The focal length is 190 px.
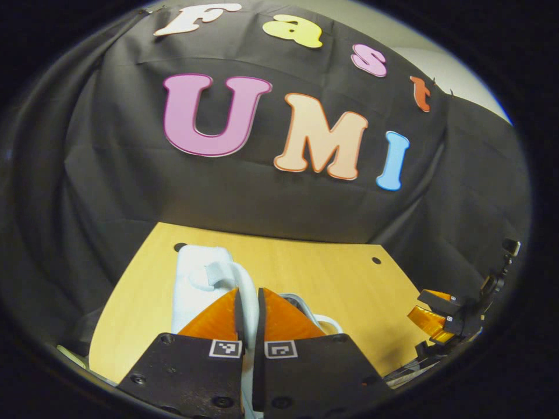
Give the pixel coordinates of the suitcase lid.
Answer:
(194,285)

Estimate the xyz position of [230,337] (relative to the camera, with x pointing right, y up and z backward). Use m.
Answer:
(-0.021, -0.072, -0.069)

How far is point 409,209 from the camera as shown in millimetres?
880

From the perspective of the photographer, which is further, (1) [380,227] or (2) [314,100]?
(1) [380,227]

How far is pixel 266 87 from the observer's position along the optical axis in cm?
43.3

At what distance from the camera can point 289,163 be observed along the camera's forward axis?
1.919ft

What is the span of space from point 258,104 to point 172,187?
41.4cm

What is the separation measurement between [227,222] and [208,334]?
623 mm

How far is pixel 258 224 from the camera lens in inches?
27.49

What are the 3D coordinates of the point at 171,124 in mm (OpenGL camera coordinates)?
(-311, 296, -433)

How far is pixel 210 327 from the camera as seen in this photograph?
75mm

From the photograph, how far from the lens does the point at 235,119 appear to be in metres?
0.465

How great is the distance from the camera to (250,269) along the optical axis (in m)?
0.559

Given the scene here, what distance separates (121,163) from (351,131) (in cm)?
81.3

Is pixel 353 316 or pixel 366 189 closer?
pixel 353 316

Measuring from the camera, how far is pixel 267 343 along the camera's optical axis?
0.063 m

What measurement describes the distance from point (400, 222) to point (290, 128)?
823 millimetres

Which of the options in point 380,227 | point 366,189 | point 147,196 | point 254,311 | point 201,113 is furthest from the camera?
point 380,227
